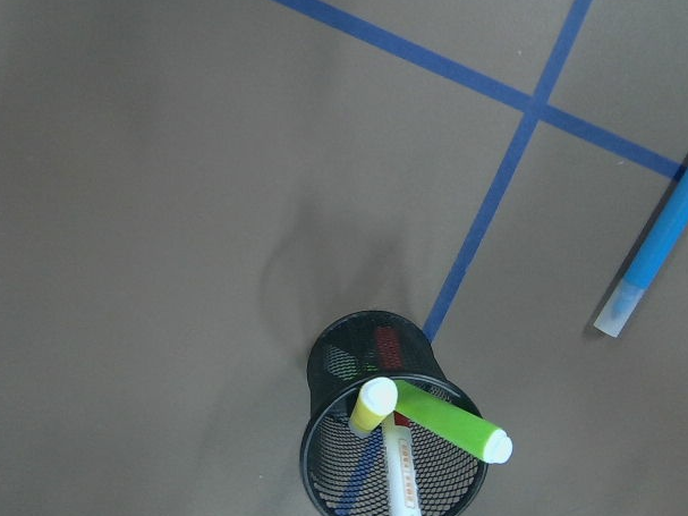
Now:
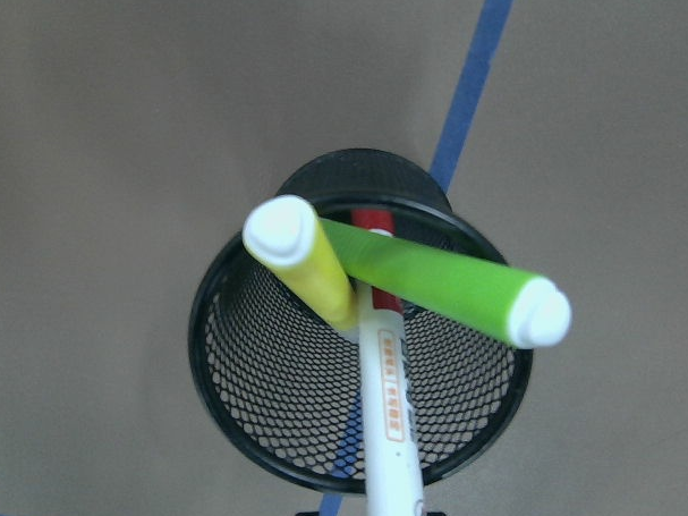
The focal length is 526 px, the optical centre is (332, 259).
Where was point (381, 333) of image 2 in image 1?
[400, 441]
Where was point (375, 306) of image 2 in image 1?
[396, 423]
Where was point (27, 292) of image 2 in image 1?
[126, 381]
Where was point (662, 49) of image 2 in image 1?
[565, 275]
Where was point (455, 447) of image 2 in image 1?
[439, 513]
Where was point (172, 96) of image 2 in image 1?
[264, 264]
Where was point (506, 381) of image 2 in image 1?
[471, 476]
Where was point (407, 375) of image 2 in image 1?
[414, 468]
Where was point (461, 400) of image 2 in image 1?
[443, 485]
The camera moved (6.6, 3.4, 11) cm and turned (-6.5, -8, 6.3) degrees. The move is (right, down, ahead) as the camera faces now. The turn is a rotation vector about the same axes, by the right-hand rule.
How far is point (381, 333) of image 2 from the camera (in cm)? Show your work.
Match in image 1: (400, 441)
Lens distortion: small
Without the rotation = (400, 441) rotated by (6.5, 8, -6.3) degrees = (490, 368)
Shift in x = 490 - 381 = 109 px
Pixels from centre = 490 - 332 = 158 px
Depth = (focal length * move right - pixels from centre * move ahead) / shift = (526 * 6.6 - 158 * 11) / 109 = (3471.6 - 1738) / 109 = 1733.6 / 109 = 15.9 cm
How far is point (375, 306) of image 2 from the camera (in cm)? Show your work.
Match in image 1: (396, 423)
Lens distortion: small
Without the rotation = (396, 423) rotated by (6.5, 8, -6.3) degrees = (484, 351)
Shift in x = 484 - 375 = 109 px
Pixels from centre = 484 - 332 = 152 px
Depth = (focal length * move right - pixels from centre * move ahead) / shift = (526 * 6.6 - 152 * 11) / 109 = (3471.6 - 1672) / 109 = 1799.6 / 109 = 16.5 cm
